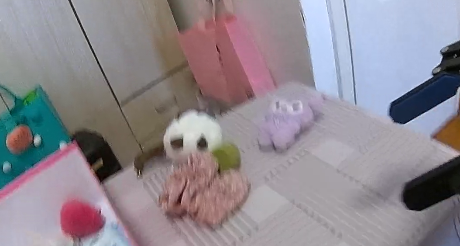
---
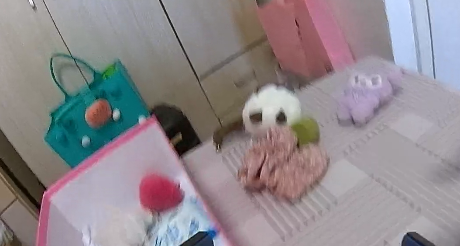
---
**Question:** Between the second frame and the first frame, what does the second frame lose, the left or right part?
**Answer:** Right

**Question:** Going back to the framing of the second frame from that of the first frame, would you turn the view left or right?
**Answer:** Left

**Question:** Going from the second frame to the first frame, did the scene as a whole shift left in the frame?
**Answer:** Yes

